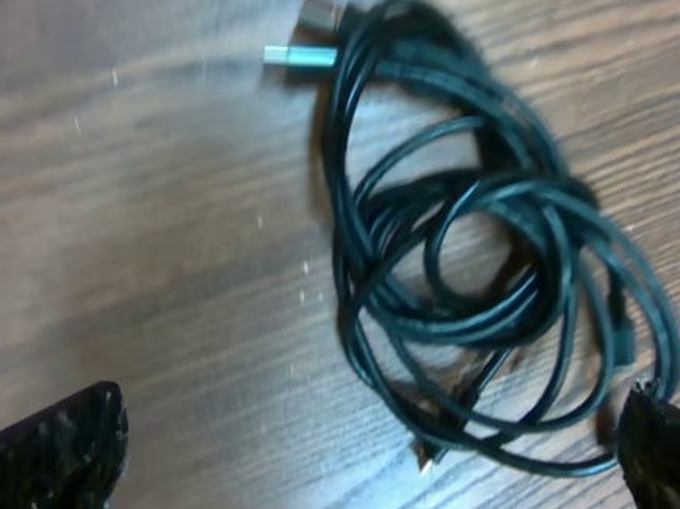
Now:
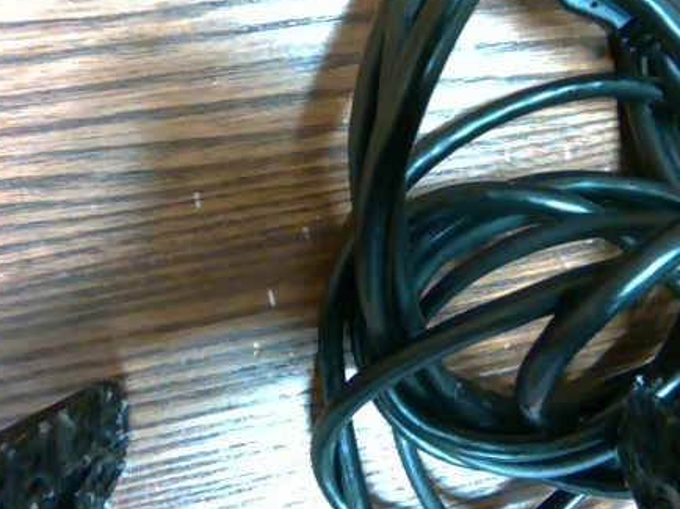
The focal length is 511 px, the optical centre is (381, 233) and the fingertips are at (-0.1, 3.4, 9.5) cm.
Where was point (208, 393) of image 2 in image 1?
[277, 327]
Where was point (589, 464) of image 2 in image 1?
[497, 327]
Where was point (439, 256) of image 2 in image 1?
[388, 227]
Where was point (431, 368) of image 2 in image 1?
[389, 281]
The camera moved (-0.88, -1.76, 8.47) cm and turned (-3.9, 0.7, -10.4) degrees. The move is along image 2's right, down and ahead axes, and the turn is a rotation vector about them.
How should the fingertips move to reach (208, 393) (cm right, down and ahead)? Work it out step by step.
Same point in image 1: (277, 327)
Lens distortion: small
Without the rotation = (277, 327) rotated by (3.9, -0.7, 10.4) degrees = (259, 271)
Shift in y = 271 - 393 = -122 px
Pixels from centre = 271 - 233 = 38 px
Depth = (focal length × move down - pixels from centre × move ahead) / shift = (511 × (-1.76) - 38 × 8.47) / (-122) = (-899.36 - 321.86) / (-122) = -1221.22 / (-122) = 10.0 cm
Right of the camera = (x - centre x) × depth / focal length = (208 - 381) × 10.0 / 511 = -3.4 cm
Down from the camera = (y - centre y) × depth / focal length = (393 - 233) × 10.0 / 511 = 3.1 cm
From the fingertips = (right, down, depth) - fingertips = (-3.4, 3.1, 10.0) - (-0.1, 3.4, 9.5) = (-3.3, -0.3, 0.5) cm
Is that point where the fingertips would close? maybe
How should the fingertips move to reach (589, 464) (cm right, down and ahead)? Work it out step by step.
Same point in image 1: (497, 327)
Lens distortion: small
Without the rotation = (497, 327) rotated by (3.9, -0.7, 10.4) degrees = (474, 310)
Shift in y = 310 - 464 = -154 px
Pixels from centre = 310 - 233 = 77 px
Depth = (focal length × move down - pixels from centre × move ahead) / shift = (511 × (-1.76) - 77 × 8.47) / (-154) = (-899.36 - 652.19) / (-154) = -1551.55 / (-154) = 10.1 cm
Right of the camera = (x - centre x) × depth / focal length = (589 - 381) × 10.1 / 511 = 4.1 cm
Down from the camera = (y - centre y) × depth / focal length = (464 - 233) × 10.1 / 511 = 4.6 cm
From the fingertips = (right, down, depth) - fingertips = (4.1, 4.6, 10.1) - (-0.1, 3.4, 9.5) = (4.2, 1.2, 0.6) cm
Is that point where the fingertips would close? maybe
